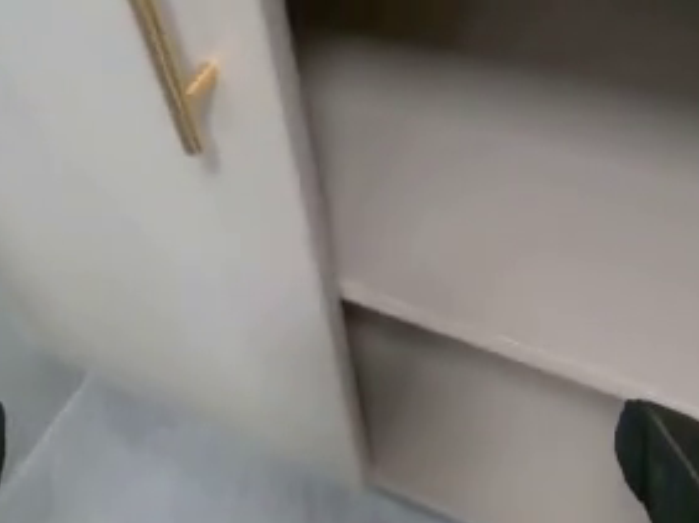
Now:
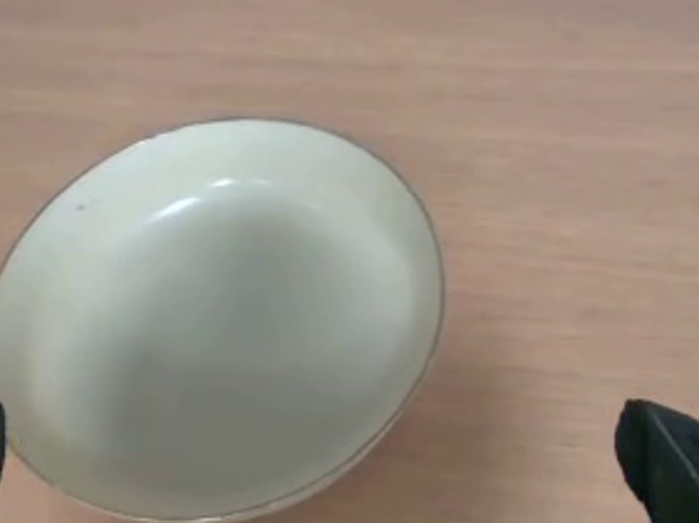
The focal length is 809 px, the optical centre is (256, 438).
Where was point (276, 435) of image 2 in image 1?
out of view
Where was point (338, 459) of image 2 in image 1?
out of view
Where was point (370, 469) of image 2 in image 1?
out of view
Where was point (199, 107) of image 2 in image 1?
out of view
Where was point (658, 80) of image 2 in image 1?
out of view
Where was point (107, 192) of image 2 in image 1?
out of view
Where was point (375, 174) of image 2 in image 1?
out of view
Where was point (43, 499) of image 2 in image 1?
out of view
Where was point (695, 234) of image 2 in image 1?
out of view
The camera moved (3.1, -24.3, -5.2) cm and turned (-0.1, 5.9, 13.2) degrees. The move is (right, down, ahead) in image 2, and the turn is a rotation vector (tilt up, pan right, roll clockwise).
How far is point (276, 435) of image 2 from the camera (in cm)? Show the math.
In image 1: out of view, so can't triangulate
Estimated depth ≈ 24.3 cm
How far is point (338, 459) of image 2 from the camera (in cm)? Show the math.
In image 1: out of view, so can't triangulate
Estimated depth ≈ 22.1 cm
